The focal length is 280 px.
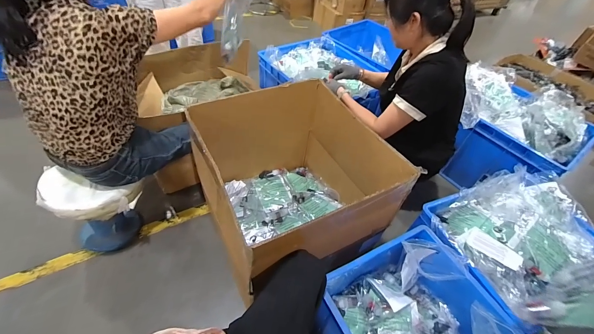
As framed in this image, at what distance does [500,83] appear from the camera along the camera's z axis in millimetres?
1492

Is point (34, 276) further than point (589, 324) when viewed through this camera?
Yes

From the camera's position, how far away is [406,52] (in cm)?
102.2

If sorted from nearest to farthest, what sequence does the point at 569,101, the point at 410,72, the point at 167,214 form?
the point at 410,72 → the point at 167,214 → the point at 569,101

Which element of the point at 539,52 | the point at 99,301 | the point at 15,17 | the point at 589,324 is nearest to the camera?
the point at 589,324

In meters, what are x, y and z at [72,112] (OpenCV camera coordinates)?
(-0.587, -0.143, 0.722)

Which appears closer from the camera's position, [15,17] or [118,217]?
[15,17]

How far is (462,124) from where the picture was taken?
4.111ft

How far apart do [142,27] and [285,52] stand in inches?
37.37

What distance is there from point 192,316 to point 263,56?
4.127 feet

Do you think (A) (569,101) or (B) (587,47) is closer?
(A) (569,101)

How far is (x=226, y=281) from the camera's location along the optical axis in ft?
3.478

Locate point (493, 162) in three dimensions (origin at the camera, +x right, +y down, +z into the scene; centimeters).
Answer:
(92.5, -2.3, 130.0)

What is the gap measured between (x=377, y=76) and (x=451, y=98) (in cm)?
33.2

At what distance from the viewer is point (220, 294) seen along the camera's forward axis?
1035mm

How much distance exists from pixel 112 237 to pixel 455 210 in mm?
1326

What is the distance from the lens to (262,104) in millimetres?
1050

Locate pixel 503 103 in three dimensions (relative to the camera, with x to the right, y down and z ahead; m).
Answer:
(1.050, -0.325, 1.403)

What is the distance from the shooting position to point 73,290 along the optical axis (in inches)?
39.77

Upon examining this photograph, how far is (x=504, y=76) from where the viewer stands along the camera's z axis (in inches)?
59.77

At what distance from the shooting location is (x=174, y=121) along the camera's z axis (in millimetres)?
1044

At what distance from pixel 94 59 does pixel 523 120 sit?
1607mm

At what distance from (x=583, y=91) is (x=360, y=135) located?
1.563m
